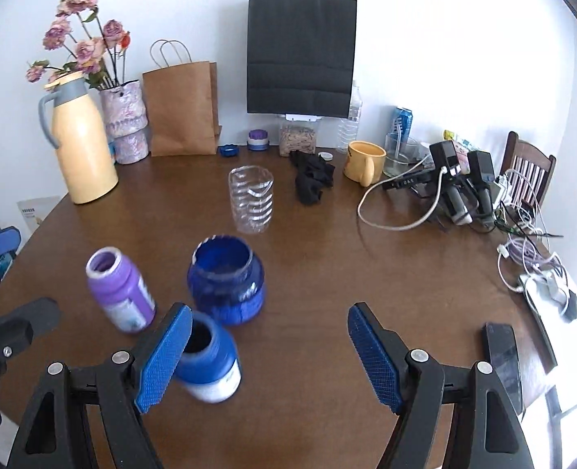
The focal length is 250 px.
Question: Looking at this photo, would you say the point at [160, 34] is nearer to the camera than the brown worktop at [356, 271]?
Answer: No

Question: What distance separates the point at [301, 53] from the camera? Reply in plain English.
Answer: Its depth is about 443 mm.

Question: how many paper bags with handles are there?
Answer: just one

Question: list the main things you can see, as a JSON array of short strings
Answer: ["brown table", "vase with flowers", "cream jug", "paper bag", "monitor", "clear glass", "yellow mug", "purple container", "blue containers", "black cloth", "cables", "wooden chair", "black phone-like object", "gripper fingers"]

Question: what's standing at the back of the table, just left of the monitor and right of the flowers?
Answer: brown paper bag

